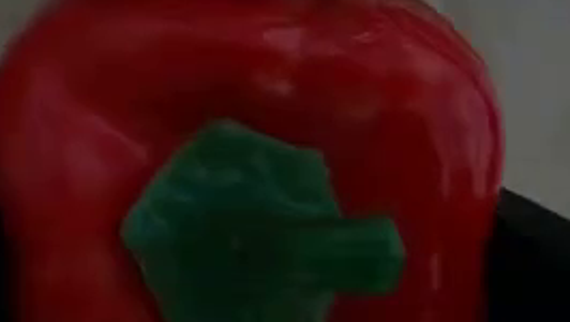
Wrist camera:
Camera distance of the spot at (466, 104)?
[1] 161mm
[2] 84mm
2
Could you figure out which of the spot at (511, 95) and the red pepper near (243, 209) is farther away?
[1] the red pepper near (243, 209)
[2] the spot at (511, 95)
2
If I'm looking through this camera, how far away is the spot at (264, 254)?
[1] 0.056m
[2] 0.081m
2
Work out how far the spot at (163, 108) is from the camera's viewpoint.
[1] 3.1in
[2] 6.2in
1
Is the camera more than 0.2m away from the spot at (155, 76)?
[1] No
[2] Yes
1
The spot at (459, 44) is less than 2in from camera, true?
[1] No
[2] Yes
1
